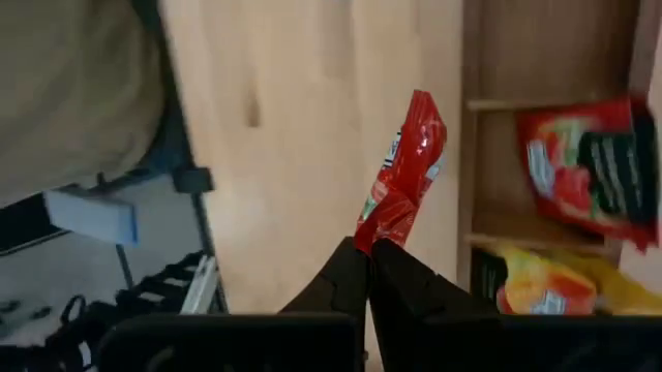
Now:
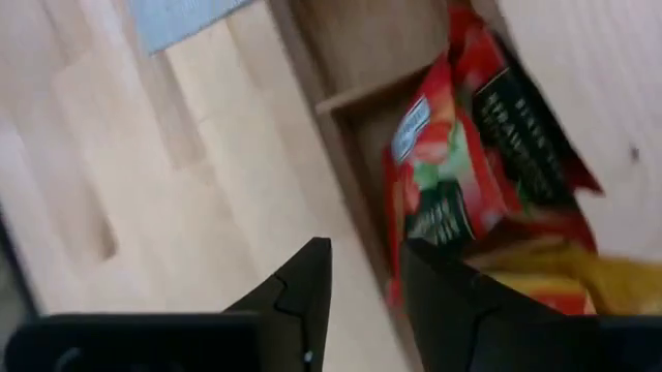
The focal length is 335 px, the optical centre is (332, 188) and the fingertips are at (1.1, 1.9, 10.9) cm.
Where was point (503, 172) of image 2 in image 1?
[587, 185]
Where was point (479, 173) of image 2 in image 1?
[567, 177]
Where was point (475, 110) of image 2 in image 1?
[583, 140]
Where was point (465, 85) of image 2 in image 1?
[588, 125]
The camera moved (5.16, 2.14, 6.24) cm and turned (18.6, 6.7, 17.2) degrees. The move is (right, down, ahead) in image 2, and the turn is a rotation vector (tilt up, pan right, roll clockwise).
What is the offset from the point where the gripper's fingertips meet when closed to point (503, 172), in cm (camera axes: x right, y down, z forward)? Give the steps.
In image 1: (587, 185)
Lens distortion: small
Without the rotation = (587, 185) rotated by (-18.6, -6.7, -17.2) degrees = (538, 224)
Disparity in y = 224 - 172 = 52 px
Pixels from centre = 224 - 188 = 36 px
Depth = (focal length · move down - pixels from centre · move ahead) / disparity = (335 · 2.14 - 36 · 6.24) / 52 = (716.9 - 224.64) / 52 = 492.26 / 52 = 9.5 cm
Right of the camera = (x - centre x) · depth / focal length = (503 - 332) · 9.5 / 335 = 4.8 cm
Down from the camera = (y - centre y) · depth / focal length = (172 - 188) · 9.5 / 335 = -0.5 cm
Offset = (right, down, depth) - fingertips = (4.8, -0.5, 9.5) - (1.1, 1.9, 10.9) = (3.7, -2.4, -1.4) cm
Between the fingers? no
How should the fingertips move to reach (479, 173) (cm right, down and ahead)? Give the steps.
In image 1: (567, 177)
Lens distortion: small
Without the rotation = (567, 177) rotated by (-18.6, -6.7, -17.2) degrees = (518, 223)
Disparity in y = 223 - 173 = 50 px
Pixels from centre = 223 - 188 = 35 px
Depth = (focal length · move down - pixels from centre · move ahead) / disparity = (335 · 2.14 - 35 · 6.24) / 50 = (716.9 - 218.4) / 50 = 498.5 / 50 = 10.0 cm
Right of the camera = (x - centre x) · depth / focal length = (479 - 332) · 10.0 / 335 = 4.4 cm
Down from the camera = (y - centre y) · depth / focal length = (173 - 188) · 10.0 / 335 = -0.4 cm
Offset = (right, down, depth) - fingertips = (4.4, -0.4, 10.0) - (1.1, 1.9, 10.9) = (3.3, -2.3, -0.9) cm
Between the fingers? no
